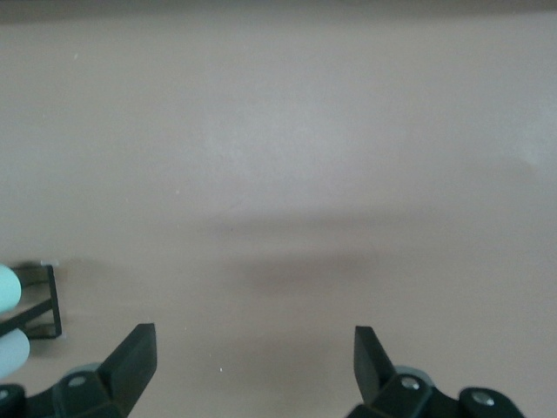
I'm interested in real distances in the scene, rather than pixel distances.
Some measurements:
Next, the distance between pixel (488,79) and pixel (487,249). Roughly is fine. approx. 29 cm
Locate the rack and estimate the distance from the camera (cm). (39,305), 55 cm
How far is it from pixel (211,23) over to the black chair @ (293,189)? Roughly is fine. The camera can't see the black chair from here.
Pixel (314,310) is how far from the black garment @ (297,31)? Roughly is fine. I can't find the black garment in this picture.
